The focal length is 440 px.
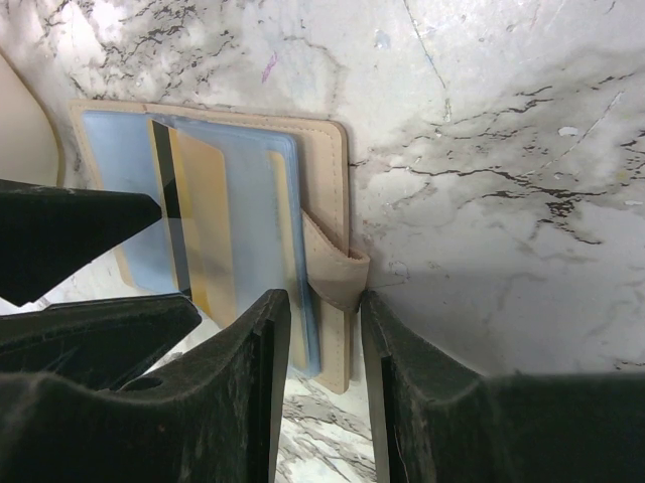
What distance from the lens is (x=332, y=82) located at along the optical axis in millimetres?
127

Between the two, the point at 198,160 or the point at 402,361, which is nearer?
the point at 402,361

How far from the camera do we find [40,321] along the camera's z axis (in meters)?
0.12

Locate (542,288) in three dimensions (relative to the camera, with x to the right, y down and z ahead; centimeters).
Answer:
(5.7, 1.2, 11.1)

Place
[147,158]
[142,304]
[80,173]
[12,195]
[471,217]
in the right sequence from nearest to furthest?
[471,217] → [142,304] → [12,195] → [147,158] → [80,173]

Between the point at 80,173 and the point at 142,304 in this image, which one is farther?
the point at 80,173

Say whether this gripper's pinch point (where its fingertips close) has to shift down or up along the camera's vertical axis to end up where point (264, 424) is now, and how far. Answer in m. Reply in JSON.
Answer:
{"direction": "down", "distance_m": 0.023}

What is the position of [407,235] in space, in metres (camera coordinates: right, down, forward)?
(0.026, -0.002, 0.131)

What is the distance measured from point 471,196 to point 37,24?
0.758ft

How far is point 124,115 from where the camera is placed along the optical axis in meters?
0.20

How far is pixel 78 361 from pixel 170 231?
0.261ft

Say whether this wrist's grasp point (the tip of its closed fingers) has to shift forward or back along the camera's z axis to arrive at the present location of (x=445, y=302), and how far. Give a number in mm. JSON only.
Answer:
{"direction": "back", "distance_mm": 18}

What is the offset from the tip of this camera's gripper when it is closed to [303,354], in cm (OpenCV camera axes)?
(-0.8, 2.6, 2.7)

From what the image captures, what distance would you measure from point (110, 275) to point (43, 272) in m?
0.10

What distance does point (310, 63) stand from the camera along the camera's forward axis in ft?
0.42

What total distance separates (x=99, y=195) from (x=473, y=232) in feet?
0.49

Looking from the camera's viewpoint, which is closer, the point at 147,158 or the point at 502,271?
the point at 502,271

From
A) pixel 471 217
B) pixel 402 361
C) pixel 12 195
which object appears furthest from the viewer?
pixel 12 195

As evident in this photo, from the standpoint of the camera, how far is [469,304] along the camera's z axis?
127mm

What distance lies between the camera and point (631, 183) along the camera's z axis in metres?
0.09

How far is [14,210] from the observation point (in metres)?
0.17

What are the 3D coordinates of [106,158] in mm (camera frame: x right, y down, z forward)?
(-107, -41, 220)

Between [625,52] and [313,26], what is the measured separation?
7.8 cm

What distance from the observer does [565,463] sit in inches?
1.12

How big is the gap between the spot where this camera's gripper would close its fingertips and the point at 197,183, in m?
0.07

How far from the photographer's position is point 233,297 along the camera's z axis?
0.19 metres
